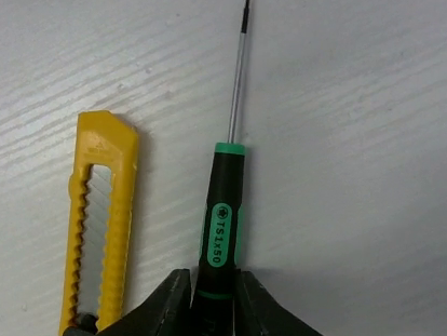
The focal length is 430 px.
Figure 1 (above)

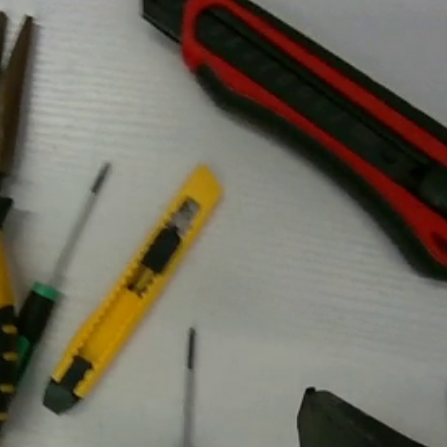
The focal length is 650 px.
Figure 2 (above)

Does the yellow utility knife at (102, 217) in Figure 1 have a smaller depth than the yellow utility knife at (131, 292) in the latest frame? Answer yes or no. Yes.
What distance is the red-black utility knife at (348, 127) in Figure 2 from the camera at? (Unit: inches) Approx. 8.3in.
